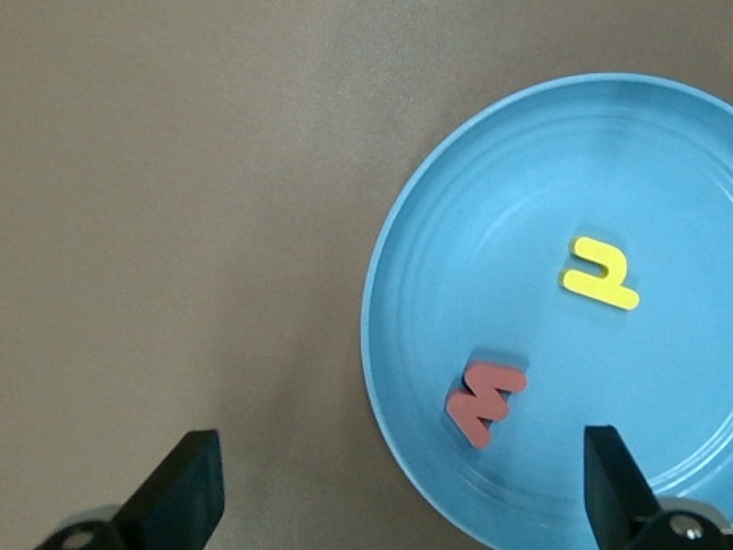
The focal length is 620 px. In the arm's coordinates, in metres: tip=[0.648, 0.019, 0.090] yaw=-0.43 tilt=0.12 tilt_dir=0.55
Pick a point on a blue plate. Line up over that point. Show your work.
Blue plate: at (716, 377)
Spot straight below the gripper: (402, 356)
Offset right in the picture ≈ 0.135 m
Offset up in the picture ≈ -0.015 m
Picture right, in the arm's axes = (cos(yaw), sin(yaw)) = (cos(-0.43), sin(-0.43)) = (0.909, -0.417)
Picture up, in the arm's axes = (-sin(yaw), cos(yaw)) = (0.417, 0.909)
Move = offset right × picture right + offset up × picture up = 0.135 × (0.909, -0.417) + (-0.015) × (0.417, 0.909) = (0.116, -0.070) m
New position = tip + move = (0.648, 0.019) + (0.116, -0.070) = (0.764, -0.051) m
Length of the move = √(0.116² + (-0.070)²) = 0.135 m
Lined up to begin with (within 0.02 m)? 0.135 ≥ 0.02, so no
